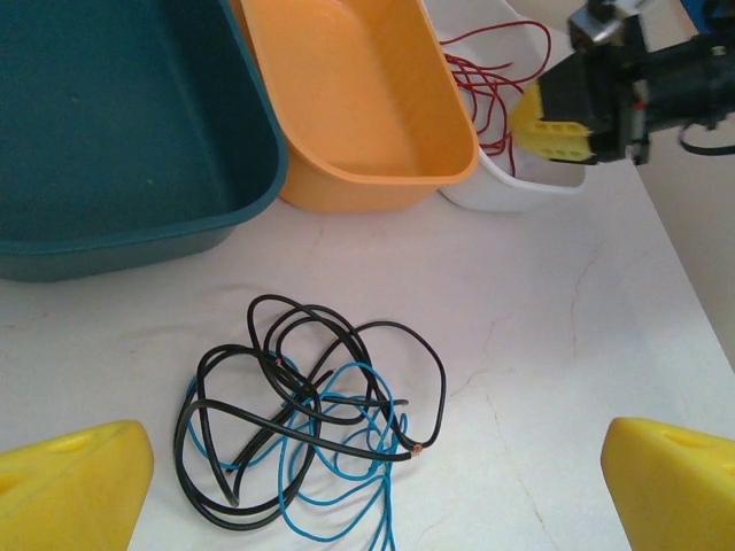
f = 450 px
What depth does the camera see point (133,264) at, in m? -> about 0.23 meters
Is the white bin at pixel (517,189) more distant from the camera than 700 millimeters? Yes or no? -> no
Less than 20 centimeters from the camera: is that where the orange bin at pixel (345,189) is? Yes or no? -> no
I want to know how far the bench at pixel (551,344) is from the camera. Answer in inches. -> about 16 inches
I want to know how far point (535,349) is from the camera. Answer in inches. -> about 15 inches
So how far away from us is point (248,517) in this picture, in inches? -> about 9 inches
